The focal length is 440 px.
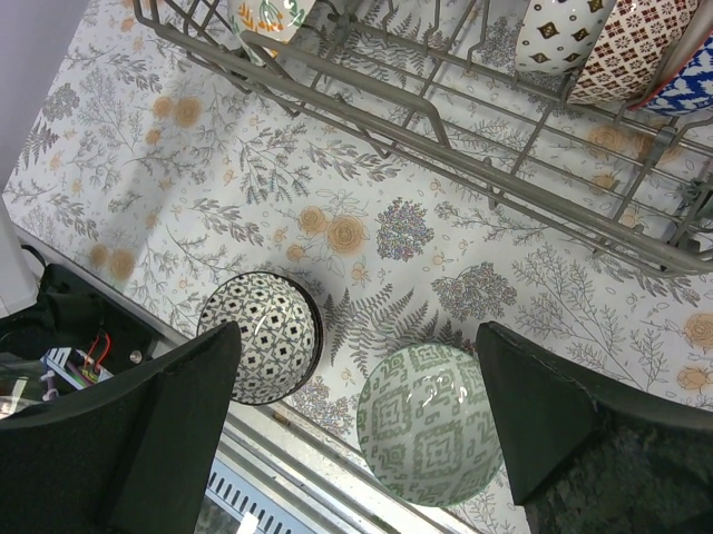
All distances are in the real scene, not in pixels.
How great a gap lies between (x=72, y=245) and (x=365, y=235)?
39.4 centimetres

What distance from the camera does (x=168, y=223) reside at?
51.3 cm

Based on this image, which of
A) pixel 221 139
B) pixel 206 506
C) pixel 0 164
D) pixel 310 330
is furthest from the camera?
pixel 0 164

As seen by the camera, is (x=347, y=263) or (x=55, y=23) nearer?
(x=347, y=263)

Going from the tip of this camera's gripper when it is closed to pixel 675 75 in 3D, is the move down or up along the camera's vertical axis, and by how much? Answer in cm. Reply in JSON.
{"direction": "up", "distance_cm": 13.9}

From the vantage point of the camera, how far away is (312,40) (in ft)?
1.563

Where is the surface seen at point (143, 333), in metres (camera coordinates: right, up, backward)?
(-0.247, -0.069, -0.492)

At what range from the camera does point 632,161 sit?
36.0cm

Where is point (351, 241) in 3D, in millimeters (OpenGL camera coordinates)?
(-9, 30, -440)

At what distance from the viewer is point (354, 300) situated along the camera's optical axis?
17.00 inches

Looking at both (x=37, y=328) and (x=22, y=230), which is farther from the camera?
(x=22, y=230)

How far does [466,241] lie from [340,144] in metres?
0.167

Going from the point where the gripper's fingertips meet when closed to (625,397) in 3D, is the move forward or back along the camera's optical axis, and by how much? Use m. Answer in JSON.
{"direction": "back", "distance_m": 0.070}

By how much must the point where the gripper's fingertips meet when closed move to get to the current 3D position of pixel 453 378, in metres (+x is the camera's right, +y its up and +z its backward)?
(0.079, -0.071, -0.218)

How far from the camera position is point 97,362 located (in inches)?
19.99

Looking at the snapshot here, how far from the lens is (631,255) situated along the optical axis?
362 mm

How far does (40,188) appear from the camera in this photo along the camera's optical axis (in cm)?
58.6

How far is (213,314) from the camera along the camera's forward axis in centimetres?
39.1

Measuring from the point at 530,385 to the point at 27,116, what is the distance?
805 millimetres

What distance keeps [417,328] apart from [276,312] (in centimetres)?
13.1

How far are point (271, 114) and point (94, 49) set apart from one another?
1.009 feet

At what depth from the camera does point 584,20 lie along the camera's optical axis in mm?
279

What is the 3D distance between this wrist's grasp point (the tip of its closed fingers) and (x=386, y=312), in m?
0.273

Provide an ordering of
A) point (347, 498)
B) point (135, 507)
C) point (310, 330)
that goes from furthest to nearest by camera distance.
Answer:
point (347, 498) > point (310, 330) > point (135, 507)

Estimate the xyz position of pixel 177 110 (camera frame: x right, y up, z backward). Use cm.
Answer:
(-22.3, 19.8, -52.8)

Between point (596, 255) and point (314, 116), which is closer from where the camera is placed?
point (596, 255)

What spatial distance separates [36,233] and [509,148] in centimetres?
60.3
